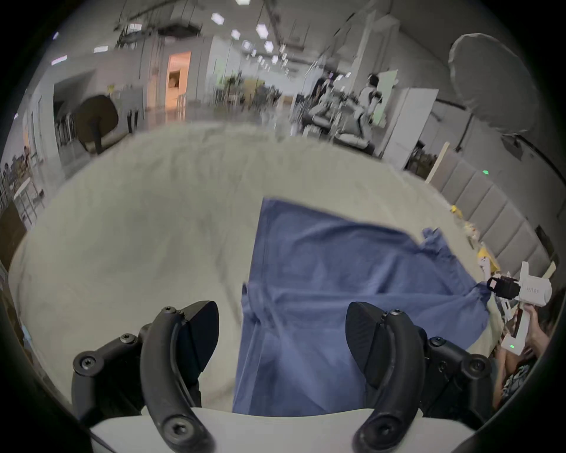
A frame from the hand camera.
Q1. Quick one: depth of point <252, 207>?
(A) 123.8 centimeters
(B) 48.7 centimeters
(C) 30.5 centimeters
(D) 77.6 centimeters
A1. C

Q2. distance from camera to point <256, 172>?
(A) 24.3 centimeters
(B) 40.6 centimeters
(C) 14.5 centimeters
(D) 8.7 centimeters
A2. B

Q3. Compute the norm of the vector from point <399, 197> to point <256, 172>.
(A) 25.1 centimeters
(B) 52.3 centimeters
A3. B

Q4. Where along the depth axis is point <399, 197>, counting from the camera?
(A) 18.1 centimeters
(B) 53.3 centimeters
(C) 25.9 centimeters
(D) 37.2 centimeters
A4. B

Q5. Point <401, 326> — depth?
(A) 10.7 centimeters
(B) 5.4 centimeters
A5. B

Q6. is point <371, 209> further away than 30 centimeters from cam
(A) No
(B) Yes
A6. B

